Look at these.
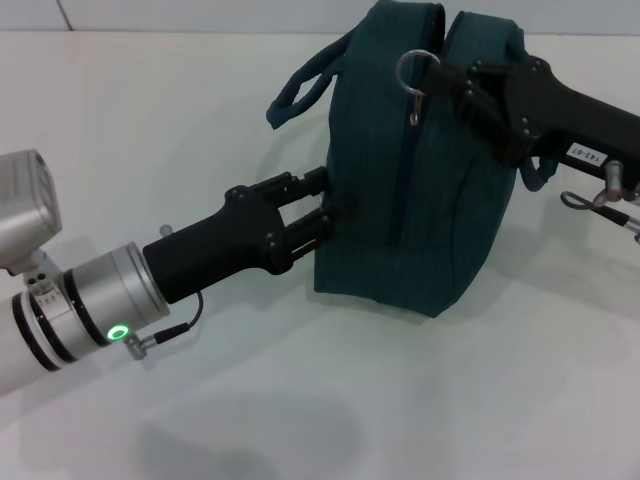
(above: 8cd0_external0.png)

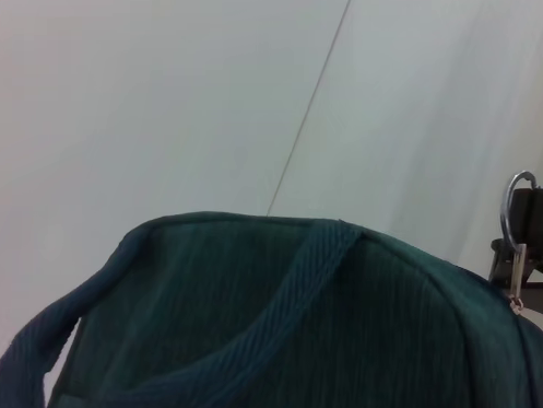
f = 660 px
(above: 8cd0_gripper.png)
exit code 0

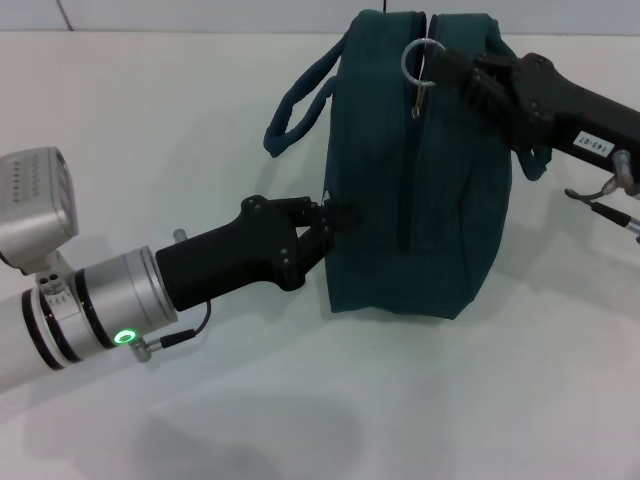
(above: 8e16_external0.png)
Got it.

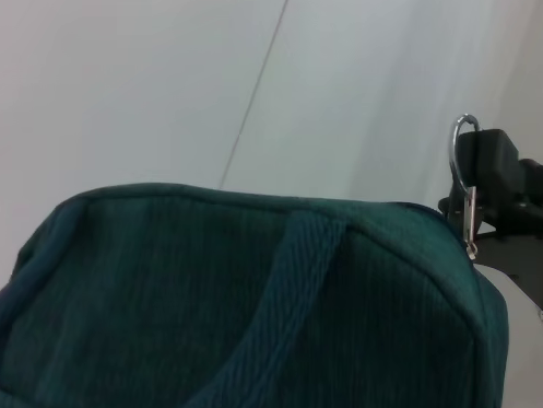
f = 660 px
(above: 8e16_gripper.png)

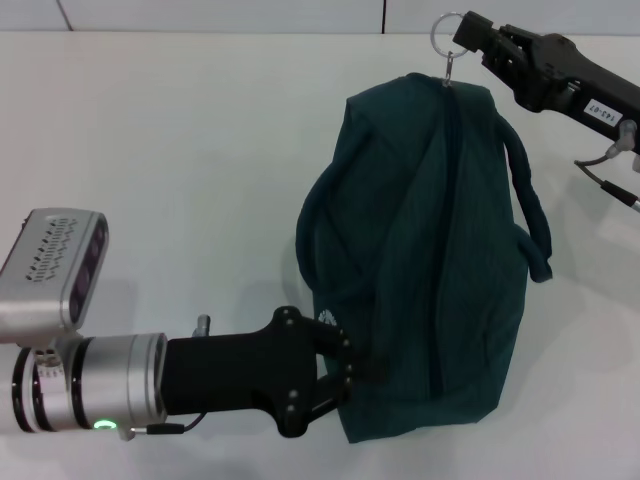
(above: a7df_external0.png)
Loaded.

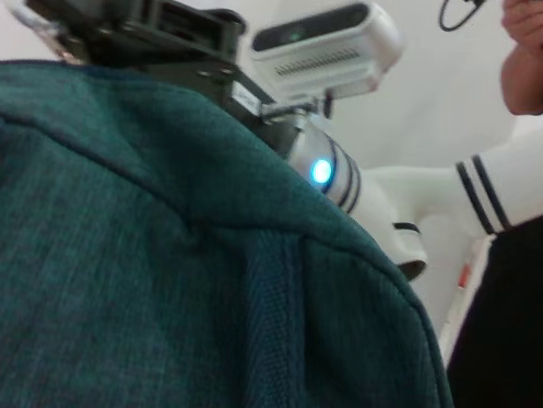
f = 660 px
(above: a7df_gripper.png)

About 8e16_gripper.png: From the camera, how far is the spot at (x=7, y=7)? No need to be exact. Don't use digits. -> Forty-two centimetres
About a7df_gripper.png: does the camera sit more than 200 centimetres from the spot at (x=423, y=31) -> No
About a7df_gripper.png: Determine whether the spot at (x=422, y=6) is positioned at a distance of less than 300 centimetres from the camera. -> Yes
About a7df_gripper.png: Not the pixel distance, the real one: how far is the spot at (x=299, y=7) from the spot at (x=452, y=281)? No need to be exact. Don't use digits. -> Seventy-six centimetres
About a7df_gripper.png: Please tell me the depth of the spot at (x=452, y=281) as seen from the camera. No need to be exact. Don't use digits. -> One hundred sixty-four centimetres
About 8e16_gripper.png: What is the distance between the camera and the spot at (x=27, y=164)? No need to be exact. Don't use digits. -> Forty-eight centimetres
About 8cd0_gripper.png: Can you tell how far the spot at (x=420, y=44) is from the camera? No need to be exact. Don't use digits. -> Eighty-four centimetres
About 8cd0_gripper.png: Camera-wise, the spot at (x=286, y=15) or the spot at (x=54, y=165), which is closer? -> The spot at (x=54, y=165)
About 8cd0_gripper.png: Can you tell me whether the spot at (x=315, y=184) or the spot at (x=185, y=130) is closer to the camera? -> The spot at (x=185, y=130)
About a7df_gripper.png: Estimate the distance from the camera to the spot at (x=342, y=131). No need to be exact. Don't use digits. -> One hundred fifty-six centimetres
